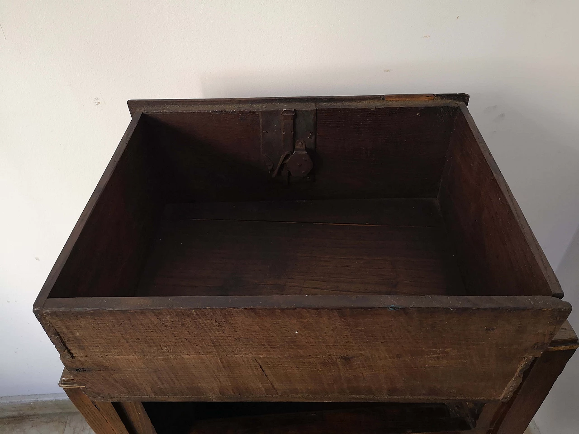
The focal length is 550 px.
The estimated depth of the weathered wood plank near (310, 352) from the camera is 534 mm.
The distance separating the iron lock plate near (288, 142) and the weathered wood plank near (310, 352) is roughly 306 mm.
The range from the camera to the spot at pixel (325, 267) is 709 mm.
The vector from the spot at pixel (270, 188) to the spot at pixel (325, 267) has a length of 153 mm.
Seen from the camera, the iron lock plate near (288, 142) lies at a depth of 735 mm.
